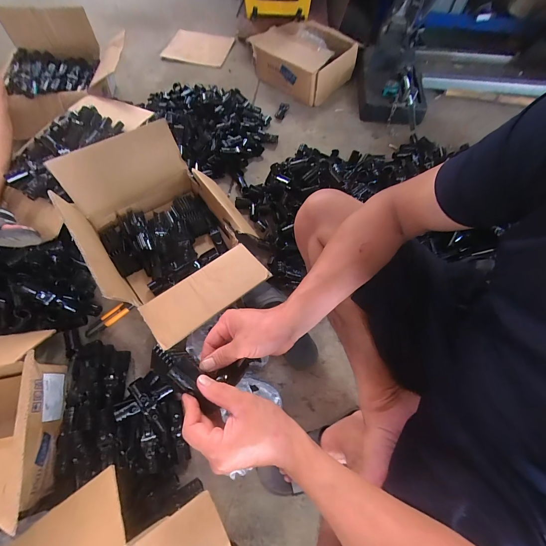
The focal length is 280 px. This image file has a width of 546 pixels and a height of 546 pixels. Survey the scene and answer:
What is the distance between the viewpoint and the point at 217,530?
500 mm

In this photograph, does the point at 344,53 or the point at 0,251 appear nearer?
the point at 0,251

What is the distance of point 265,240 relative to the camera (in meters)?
0.875

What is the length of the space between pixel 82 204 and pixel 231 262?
436 mm

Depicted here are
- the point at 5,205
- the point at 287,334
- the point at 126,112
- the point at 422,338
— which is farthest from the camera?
the point at 126,112

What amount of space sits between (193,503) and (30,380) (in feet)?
1.371

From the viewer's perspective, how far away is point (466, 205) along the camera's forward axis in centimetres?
33.8

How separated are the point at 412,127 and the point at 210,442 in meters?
1.320

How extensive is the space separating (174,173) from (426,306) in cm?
74.0

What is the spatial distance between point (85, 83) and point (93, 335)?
1.058m

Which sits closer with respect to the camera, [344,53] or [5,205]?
[5,205]

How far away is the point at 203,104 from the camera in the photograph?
1.130 meters

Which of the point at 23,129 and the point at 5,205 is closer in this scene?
the point at 5,205

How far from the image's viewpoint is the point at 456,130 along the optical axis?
3.941 ft

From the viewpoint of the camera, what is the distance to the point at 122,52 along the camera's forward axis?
1281 millimetres

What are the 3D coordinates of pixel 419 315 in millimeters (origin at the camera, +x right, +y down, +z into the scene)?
(302, 88, 574)

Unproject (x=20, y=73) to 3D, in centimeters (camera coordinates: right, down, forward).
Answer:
(-103.8, -82.1, 114.4)

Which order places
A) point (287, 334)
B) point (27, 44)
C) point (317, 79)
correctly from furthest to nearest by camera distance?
point (27, 44) > point (317, 79) > point (287, 334)

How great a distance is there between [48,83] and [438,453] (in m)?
1.662

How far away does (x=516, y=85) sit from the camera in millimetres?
1318

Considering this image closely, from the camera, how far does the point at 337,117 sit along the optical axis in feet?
4.099

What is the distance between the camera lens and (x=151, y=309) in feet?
2.162

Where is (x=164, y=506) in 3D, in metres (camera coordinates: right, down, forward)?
(-0.226, 0.486, 0.578)
